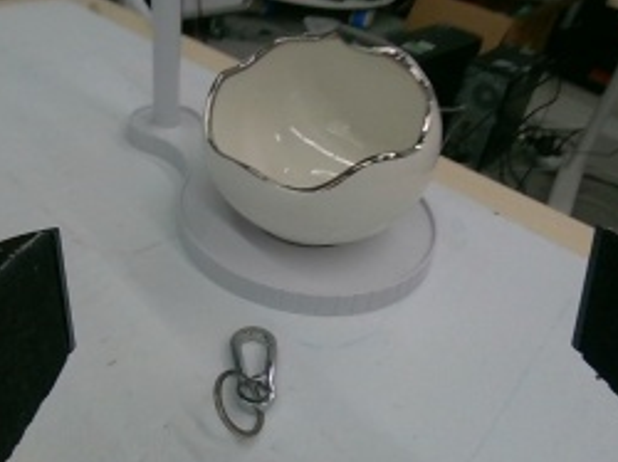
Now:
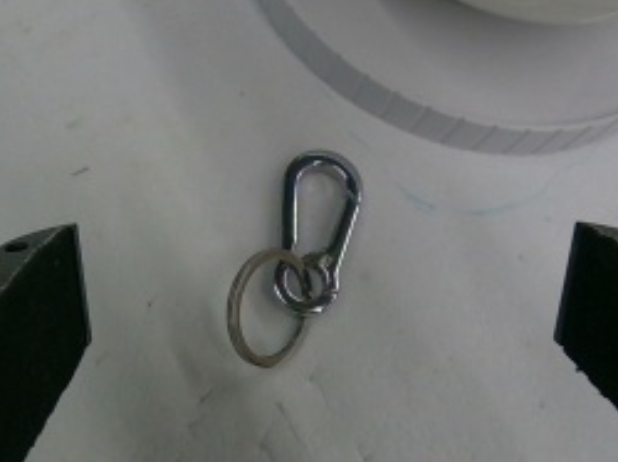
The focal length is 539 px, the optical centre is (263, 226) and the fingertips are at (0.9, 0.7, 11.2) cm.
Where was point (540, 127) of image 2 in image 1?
[361, 291]
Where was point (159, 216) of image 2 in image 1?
[162, 376]
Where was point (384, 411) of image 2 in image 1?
[322, 458]
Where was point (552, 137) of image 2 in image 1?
[370, 297]
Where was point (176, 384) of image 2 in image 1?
out of view
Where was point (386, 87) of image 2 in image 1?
[275, 288]
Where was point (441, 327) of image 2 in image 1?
[343, 406]
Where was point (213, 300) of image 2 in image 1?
[204, 413]
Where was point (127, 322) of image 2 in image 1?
[152, 436]
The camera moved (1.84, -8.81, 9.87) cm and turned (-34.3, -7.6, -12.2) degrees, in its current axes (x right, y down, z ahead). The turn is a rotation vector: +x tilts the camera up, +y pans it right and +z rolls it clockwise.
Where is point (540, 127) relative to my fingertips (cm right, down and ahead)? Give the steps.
Match in image 1: (361, 291)
Lens distortion: small
Corrected for the turn = (361, 291) rotated by (34.3, 7.6, 12.2) degrees = (473, -22)
Parallax in y = -22 - 127 = -149 px
Pixels from centre = -22 - 226 = -248 px
Depth = (focal length * move down - pixels from centre * move ahead) / parallax = (539 * (-8.81) - (-248) * 9.87) / (-149) = (-4748.59 - (-2447.76)) / (-149) = -2300.83 / (-149) = 15.4 cm
Right of the camera = (x - centre x) * depth / focal length = (540 - 263) * 15.4 / 539 = 7.9 cm
Down from the camera = (y - centre y) * depth / focal length = (127 - 226) * 15.4 / 539 = -2.8 cm
From the fingertips = (right, down, depth) - fingertips = (7.9, -2.8, 15.4) - (0.9, 0.7, 11.2) = (7.0, -3.5, 4.2) cm
Would closing now pinch that exact spot? no
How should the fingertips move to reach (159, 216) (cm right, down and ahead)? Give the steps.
Match in image 1: (162, 376)
Lens distortion: small
Corrected for the turn = (162, 376) rotated by (34.3, 7.6, 12.2) degrees = (241, 28)
Parallax in y = 28 - 216 = -188 px
Pixels from centre = 28 - 226 = -198 px
Depth = (focal length * move down - pixels from centre * move ahead) / parallax = (539 * (-8.81) - (-198) * 9.87) / (-188) = (-4748.59 - (-1954.26)) / (-188) = -2794.33 / (-188) = 14.9 cm
Right of the camera = (x - centre x) * depth / focal length = (159 - 263) * 14.9 / 539 = -2.9 cm
Down from the camera = (y - centre y) * depth / focal length = (216 - 226) * 14.9 / 539 = -0.3 cm
From the fingertips = (right, down, depth) - fingertips = (-2.9, -0.3, 14.9) - (0.9, 0.7, 11.2) = (-3.8, -1.0, 3.7) cm
Would closing now pinch that exact spot? no
